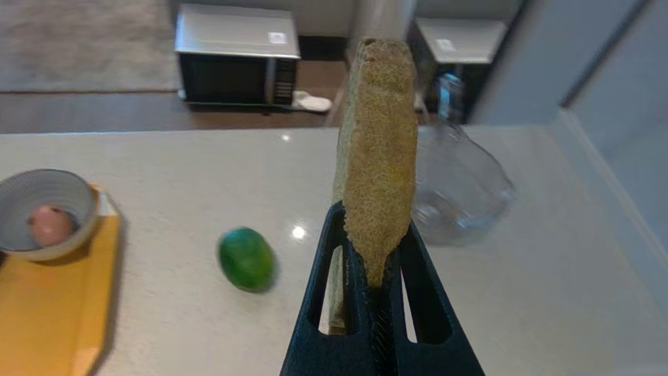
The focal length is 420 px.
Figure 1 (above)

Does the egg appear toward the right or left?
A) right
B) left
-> B)
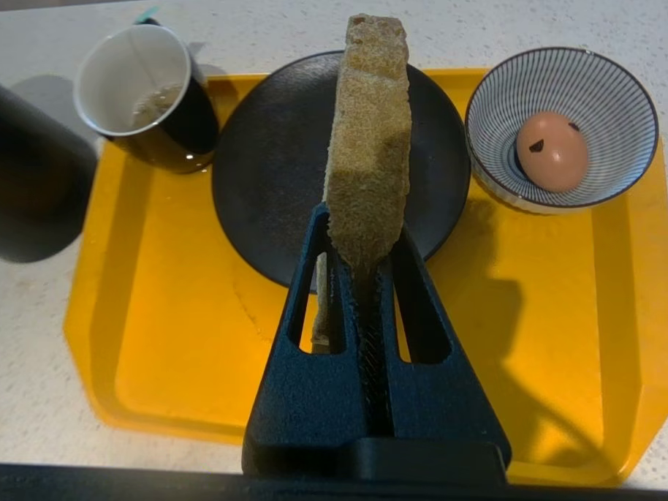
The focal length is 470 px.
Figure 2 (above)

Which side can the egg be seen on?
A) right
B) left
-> A)
